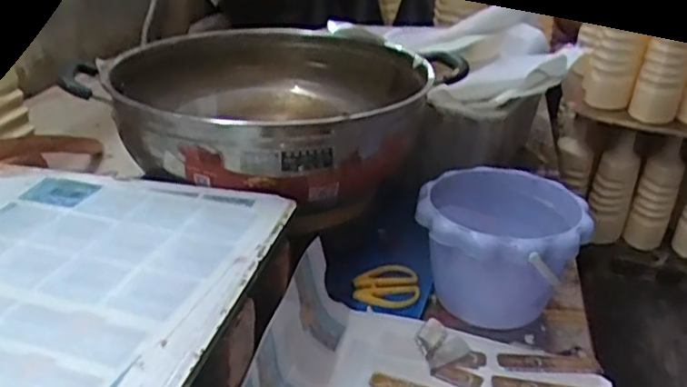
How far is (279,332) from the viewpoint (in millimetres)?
514

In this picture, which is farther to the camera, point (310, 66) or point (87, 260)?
point (310, 66)

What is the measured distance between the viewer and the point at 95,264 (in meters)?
0.46

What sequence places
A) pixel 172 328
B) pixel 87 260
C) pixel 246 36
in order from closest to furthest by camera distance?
pixel 172 328, pixel 87 260, pixel 246 36

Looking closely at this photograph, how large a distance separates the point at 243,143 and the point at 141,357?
8.01 inches

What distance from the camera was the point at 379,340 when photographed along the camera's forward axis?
0.59 m

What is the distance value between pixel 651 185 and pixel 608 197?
0.331 ft

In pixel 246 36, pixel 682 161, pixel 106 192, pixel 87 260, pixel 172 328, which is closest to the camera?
pixel 172 328

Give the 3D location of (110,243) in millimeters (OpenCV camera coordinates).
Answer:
(-173, 37, 483)

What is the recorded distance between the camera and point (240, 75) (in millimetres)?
769

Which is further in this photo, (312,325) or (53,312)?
(312,325)

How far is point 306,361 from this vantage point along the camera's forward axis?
1.787 ft

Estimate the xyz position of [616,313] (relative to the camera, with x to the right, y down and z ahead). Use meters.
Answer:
(0.459, 0.202, 1.096)

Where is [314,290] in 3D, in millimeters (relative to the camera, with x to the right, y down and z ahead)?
(-25, 85, 577)

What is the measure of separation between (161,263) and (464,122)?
40.5cm

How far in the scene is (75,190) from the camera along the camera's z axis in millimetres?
553

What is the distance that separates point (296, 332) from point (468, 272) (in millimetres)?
157

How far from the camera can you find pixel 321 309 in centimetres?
58.4

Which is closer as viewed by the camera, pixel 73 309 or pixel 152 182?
pixel 73 309

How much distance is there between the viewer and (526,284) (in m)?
0.56

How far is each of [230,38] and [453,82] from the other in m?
0.26

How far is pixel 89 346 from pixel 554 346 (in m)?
0.41

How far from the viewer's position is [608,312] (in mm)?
1096
